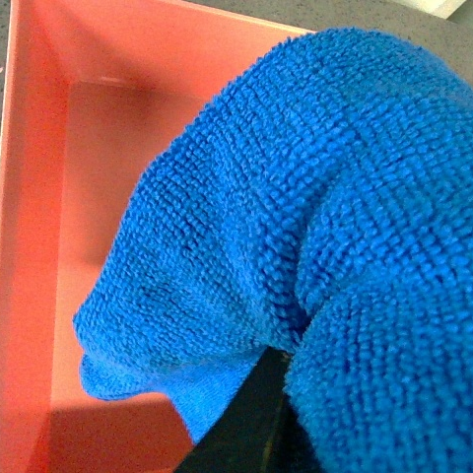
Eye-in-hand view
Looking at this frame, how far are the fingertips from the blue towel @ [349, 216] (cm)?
4.3 cm
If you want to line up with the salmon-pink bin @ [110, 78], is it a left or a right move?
left
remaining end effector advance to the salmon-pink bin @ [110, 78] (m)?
0.251 m
